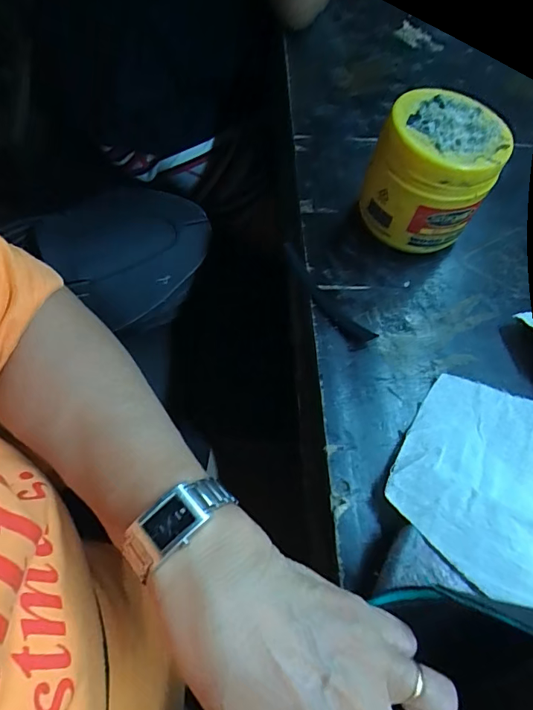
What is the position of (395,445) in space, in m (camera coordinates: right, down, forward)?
(0.091, 0.063, 0.320)

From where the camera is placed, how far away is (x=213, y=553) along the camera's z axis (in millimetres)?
198

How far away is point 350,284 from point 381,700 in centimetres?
27.5

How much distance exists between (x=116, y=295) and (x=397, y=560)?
1.314 ft

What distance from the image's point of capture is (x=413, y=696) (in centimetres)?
19.8

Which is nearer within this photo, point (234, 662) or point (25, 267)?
point (234, 662)

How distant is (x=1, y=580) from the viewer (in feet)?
0.577

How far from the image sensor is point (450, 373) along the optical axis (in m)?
0.347

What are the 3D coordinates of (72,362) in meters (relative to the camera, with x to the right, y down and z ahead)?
(-0.107, 0.004, 0.251)

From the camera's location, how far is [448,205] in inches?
13.22

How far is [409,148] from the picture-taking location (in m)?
0.312

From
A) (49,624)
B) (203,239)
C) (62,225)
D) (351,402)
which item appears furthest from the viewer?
(203,239)

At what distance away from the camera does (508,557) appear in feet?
0.890

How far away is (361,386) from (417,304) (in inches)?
3.60

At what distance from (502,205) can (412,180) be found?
5.88 inches

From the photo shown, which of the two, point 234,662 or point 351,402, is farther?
point 351,402

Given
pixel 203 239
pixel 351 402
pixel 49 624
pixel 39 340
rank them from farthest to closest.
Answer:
pixel 203 239 → pixel 351 402 → pixel 39 340 → pixel 49 624

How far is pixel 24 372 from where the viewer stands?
24.5 centimetres

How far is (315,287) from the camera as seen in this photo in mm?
376

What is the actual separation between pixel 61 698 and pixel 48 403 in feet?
0.433

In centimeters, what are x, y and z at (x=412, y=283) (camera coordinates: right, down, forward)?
(12.2, -5.9, 38.0)

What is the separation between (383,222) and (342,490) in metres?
0.213

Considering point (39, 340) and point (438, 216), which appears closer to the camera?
point (39, 340)
